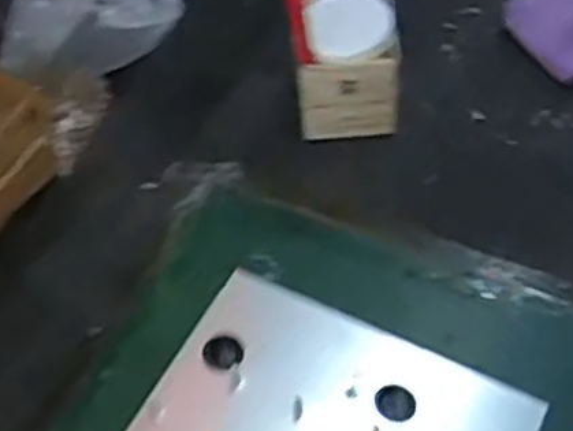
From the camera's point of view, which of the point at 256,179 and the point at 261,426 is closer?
the point at 261,426

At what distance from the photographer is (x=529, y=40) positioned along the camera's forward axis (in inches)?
40.85

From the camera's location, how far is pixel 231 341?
60.0 centimetres

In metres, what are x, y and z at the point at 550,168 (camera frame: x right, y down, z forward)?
(0.289, -0.050, 0.923)

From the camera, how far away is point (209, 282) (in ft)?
2.907

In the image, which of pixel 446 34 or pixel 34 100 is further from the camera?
pixel 446 34

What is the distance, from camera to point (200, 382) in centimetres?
58.7

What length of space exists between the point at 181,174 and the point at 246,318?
37.5 centimetres

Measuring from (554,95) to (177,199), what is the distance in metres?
0.452

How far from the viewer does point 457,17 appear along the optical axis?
1.079 meters

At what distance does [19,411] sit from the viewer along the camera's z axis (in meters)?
0.805

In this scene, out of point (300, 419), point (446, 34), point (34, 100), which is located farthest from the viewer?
point (446, 34)

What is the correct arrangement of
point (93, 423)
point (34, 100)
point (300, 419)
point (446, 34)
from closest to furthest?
point (300, 419) → point (93, 423) → point (34, 100) → point (446, 34)

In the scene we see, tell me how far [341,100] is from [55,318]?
37.7cm

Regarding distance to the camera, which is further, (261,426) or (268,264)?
(268,264)

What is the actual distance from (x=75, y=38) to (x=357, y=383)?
0.515m

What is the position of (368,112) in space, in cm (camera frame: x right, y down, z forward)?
(9.0, -11.2, 93.7)

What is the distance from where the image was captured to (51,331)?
2.786ft

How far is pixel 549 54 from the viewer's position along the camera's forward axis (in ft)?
3.399

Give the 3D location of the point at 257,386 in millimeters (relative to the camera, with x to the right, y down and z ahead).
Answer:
(-20, 119, 583)

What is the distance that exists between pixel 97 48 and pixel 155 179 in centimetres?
15.0

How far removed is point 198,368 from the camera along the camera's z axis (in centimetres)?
59.2

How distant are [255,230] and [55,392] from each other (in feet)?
0.859
